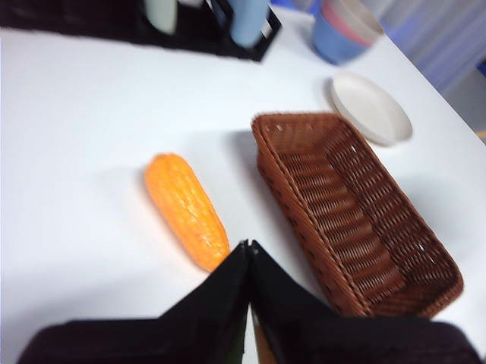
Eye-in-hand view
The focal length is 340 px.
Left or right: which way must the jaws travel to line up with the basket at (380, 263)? right
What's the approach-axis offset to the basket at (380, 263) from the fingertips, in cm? 25.4
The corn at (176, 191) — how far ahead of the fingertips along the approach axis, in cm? 18.4
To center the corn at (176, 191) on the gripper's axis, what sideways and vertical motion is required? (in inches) 2.7 to the left / 1.9 down
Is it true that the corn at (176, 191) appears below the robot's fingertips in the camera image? no
